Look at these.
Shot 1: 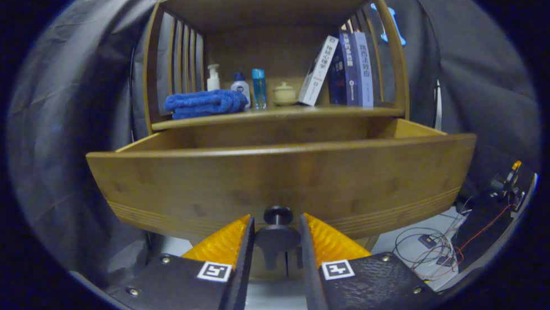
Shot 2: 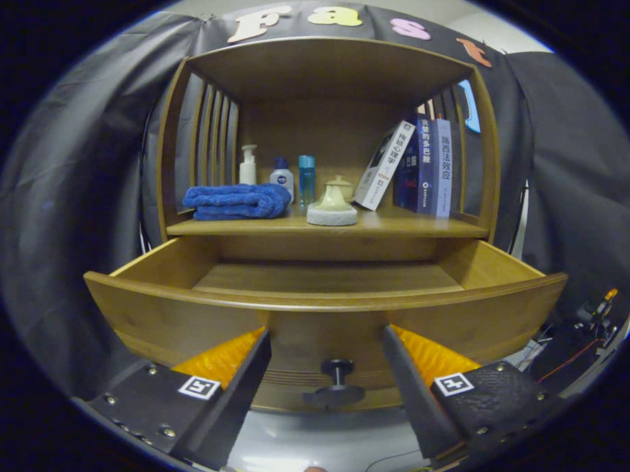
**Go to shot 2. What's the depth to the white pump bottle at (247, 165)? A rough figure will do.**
About 0.54 meters.

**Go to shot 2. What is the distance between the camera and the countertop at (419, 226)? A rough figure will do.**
About 0.32 meters.

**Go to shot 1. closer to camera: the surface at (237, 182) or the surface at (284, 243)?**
The surface at (284, 243).

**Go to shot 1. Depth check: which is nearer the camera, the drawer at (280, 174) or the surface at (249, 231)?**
The surface at (249, 231).

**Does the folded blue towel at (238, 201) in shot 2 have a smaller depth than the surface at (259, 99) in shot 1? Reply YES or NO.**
YES.

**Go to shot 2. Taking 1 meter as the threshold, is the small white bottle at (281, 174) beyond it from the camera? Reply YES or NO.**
NO.

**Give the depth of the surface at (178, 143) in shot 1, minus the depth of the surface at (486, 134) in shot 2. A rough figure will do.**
0.13 meters.

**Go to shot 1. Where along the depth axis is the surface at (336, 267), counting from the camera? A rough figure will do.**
About 0.06 meters.

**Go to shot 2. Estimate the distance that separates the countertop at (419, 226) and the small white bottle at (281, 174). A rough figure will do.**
About 0.37 meters.

